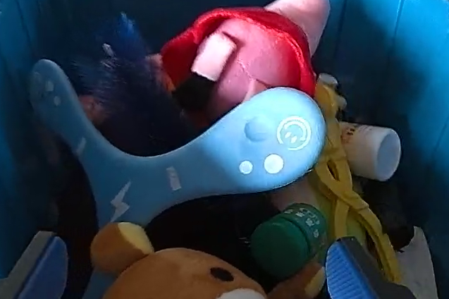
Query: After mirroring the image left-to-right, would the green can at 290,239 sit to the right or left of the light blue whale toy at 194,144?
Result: Left.
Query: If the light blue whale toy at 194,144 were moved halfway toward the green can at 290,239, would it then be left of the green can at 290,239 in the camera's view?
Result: Yes.
